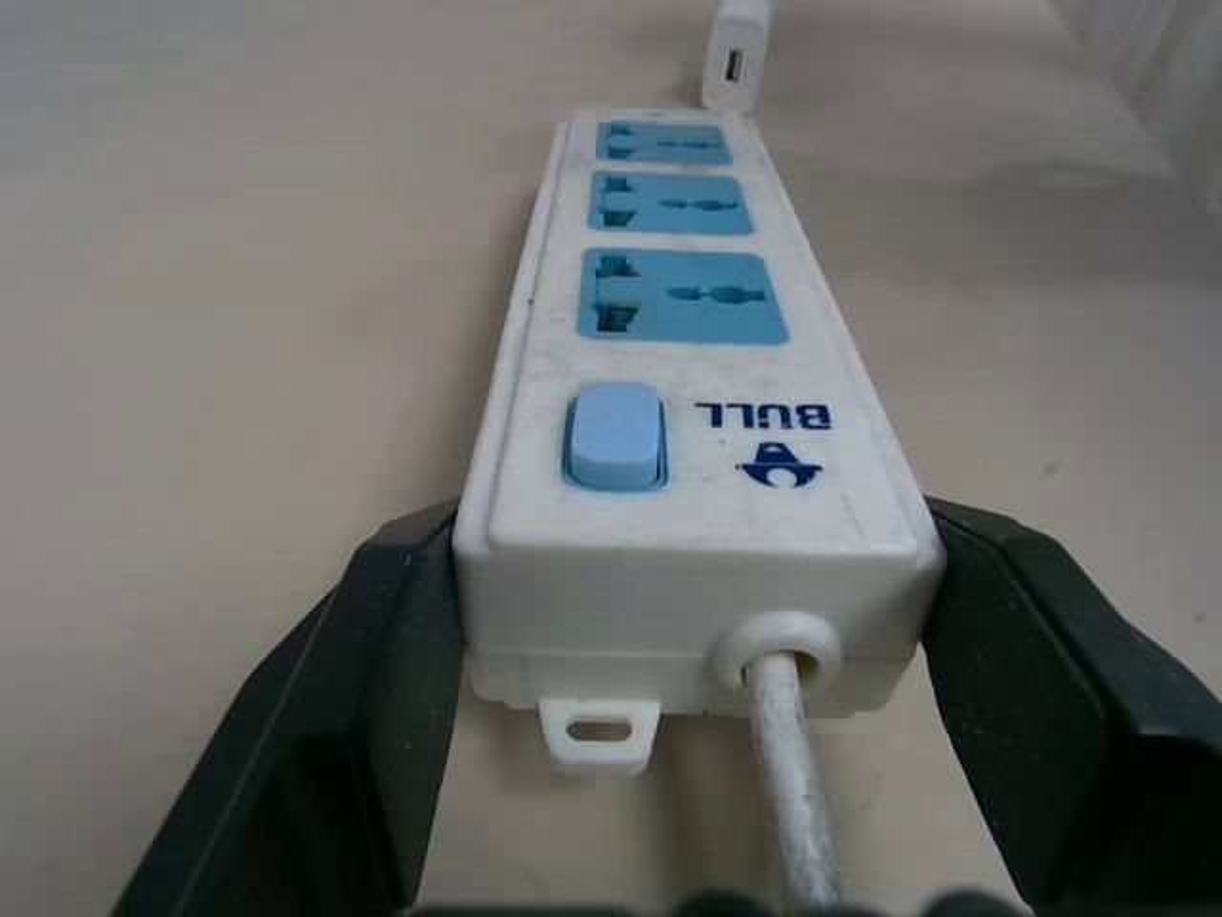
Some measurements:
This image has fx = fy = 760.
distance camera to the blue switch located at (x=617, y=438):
9.2 centimetres
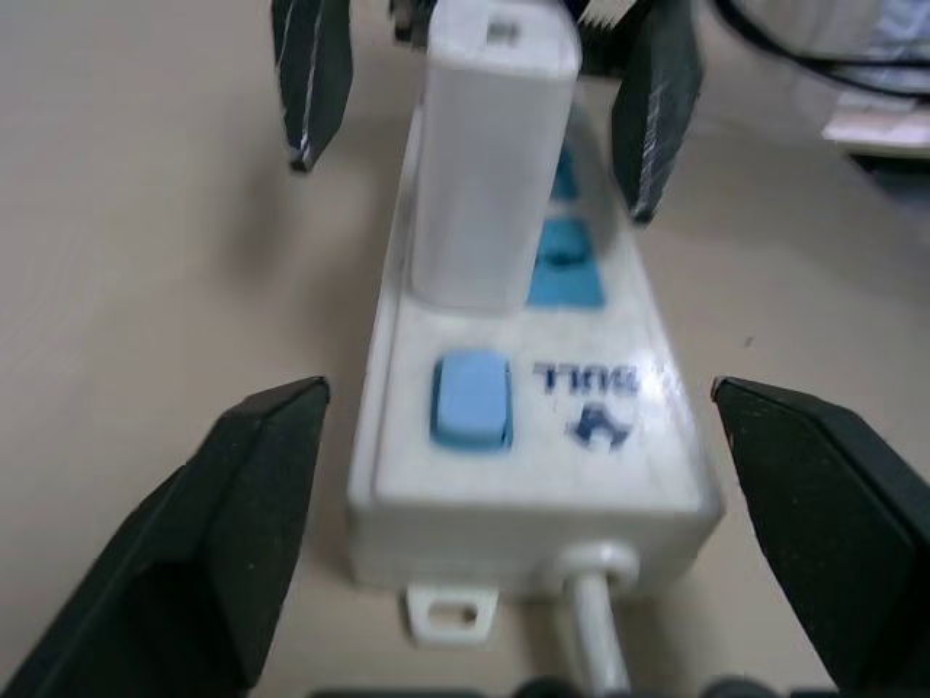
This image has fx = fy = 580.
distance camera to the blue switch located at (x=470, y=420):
9.2 centimetres
